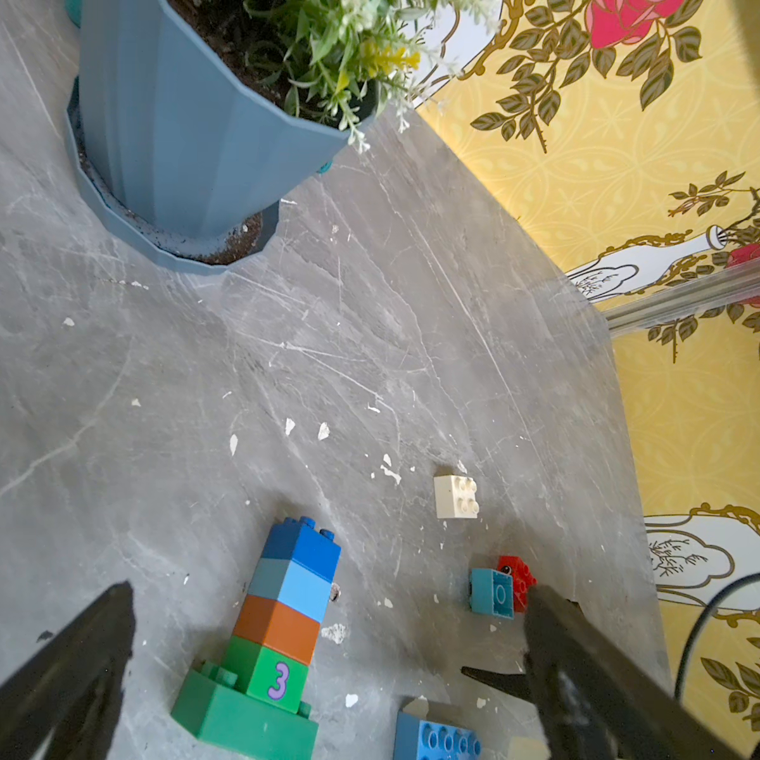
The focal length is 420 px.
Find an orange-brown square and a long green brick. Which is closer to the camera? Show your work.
Orange-brown square: pixel (280, 628), depth ~ 21.1 cm
Long green brick: pixel (245, 723), depth ~ 18.8 cm
Comparison: 18.8 < 21.1
Answer: long green brick
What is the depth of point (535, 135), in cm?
58.5
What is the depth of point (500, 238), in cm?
60.1
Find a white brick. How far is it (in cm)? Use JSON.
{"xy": [454, 495], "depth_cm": 35.0}
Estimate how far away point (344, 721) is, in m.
0.255
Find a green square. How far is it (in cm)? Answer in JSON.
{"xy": [270, 676], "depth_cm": 20.1}
